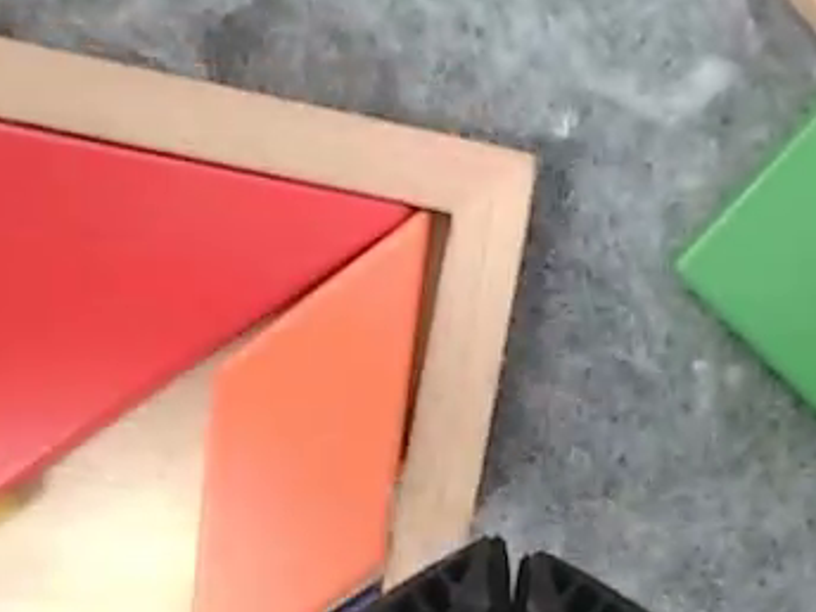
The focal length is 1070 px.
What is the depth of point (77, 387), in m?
0.143
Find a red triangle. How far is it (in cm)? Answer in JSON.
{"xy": [29, 276], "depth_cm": 14.0}
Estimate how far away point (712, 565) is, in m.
0.162
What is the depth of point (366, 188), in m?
0.142
